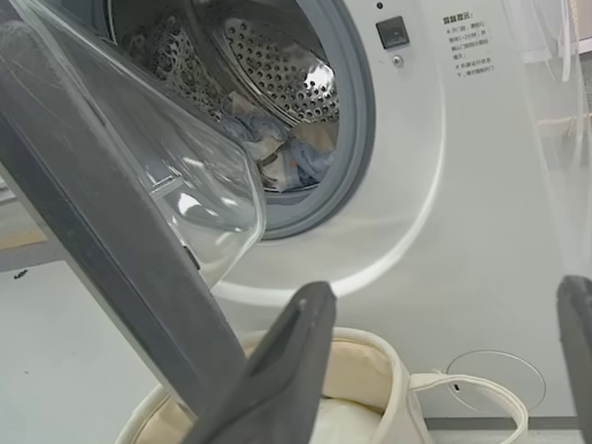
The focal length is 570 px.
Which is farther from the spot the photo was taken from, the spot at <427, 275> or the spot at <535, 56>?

The spot at <427, 275>

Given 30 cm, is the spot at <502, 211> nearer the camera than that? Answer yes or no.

No

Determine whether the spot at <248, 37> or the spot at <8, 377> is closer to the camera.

The spot at <248, 37>

